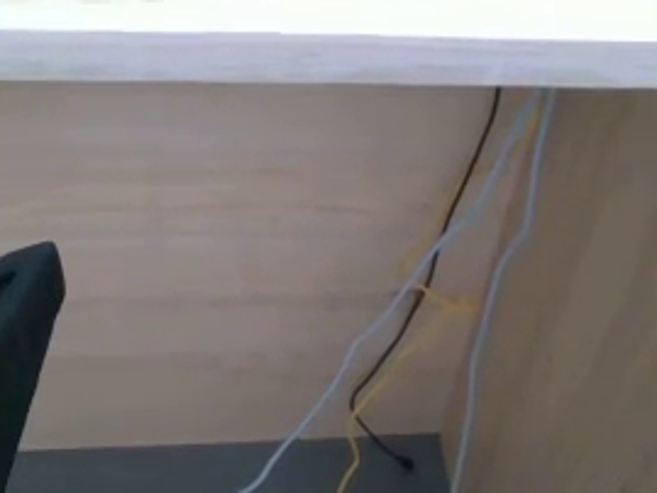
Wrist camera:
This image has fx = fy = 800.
need distance point (174, 203) to point (313, 455)
I need it in centimetres. Roughly is fine. Just the number.
50

Say which is nearer to the lens: point (282, 452) or point (186, 194).
point (186, 194)

How far does point (174, 203) lie from the point of view of this shot (centimetres)? Roughly is fine. Just the number.
90

